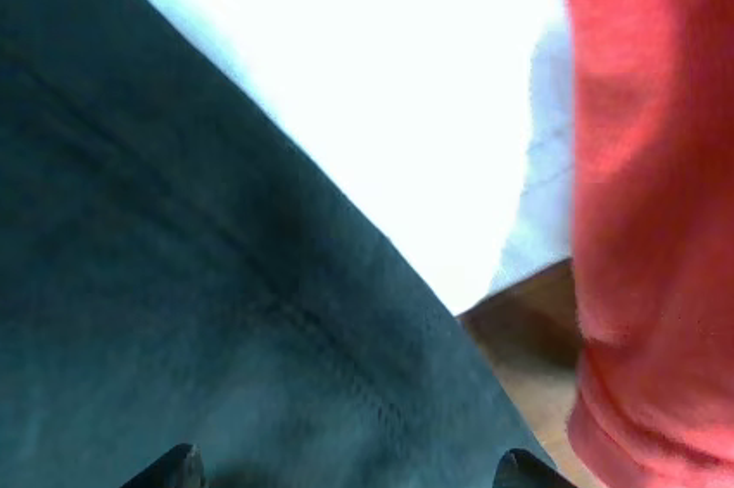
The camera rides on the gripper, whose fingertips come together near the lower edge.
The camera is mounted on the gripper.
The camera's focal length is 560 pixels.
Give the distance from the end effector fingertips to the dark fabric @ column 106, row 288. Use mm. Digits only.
58
